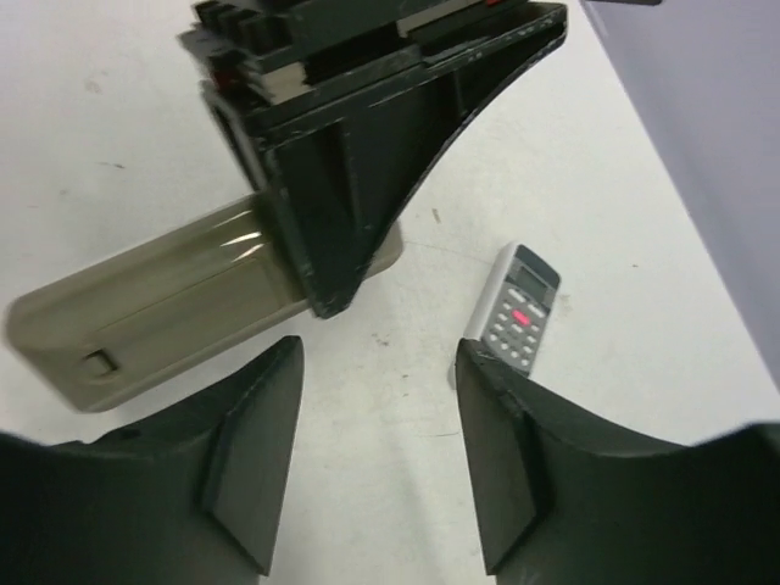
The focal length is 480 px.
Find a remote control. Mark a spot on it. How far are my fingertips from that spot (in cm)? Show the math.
Where the fingertips would meet: pixel (378, 351), depth ≈ 14.9 cm
Remote control: pixel (510, 317), depth ≈ 33.3 cm
Ahead = object depth - fingertip depth = 33.3 - 14.9 = 18.4 cm
Right of the fingertips ≈ 8.8 cm
Down from the fingertips ≈ 0.0 cm
Straight-line distance = sqrt(ahead^2 + right^2 + down^2) = sqrt(18.4^2 + 8.8^2 + 0.0^2) = 20.4 cm
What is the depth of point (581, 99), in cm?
51.6
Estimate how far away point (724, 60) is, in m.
0.511
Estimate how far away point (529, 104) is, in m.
0.467
